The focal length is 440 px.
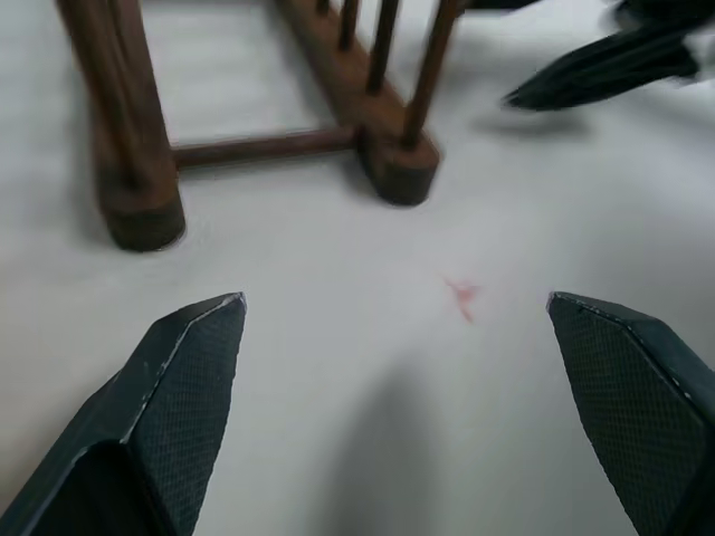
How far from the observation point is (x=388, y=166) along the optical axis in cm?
15.8

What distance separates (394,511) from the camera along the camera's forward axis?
0.10 metres

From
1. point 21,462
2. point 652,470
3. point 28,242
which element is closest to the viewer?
point 652,470

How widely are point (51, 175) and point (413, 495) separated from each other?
151mm

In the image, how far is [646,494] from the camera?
0.222 ft

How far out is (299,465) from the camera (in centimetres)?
10.3

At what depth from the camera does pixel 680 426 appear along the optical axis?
60 millimetres

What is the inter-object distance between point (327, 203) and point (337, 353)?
0.195ft

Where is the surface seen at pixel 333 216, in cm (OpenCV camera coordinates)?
(-0.9, -1.9, 15.6)

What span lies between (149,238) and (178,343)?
0.240 feet

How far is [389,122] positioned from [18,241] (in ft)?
0.43

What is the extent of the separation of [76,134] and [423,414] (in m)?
0.16

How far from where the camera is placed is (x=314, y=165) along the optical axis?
17.0cm

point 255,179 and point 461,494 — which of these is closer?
point 461,494

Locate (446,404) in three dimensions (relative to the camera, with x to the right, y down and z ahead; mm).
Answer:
(24, 36, 118)

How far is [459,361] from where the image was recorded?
127 millimetres

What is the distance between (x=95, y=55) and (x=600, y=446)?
13.4 cm

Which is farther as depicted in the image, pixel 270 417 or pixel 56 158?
pixel 56 158

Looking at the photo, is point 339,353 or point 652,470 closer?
point 652,470

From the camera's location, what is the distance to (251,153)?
162 millimetres

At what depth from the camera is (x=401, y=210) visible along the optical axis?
0.532ft

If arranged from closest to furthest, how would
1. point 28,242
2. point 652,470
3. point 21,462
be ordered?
point 652,470
point 21,462
point 28,242

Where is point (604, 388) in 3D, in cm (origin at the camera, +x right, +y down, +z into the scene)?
(4.4, 2.1, 7.9)
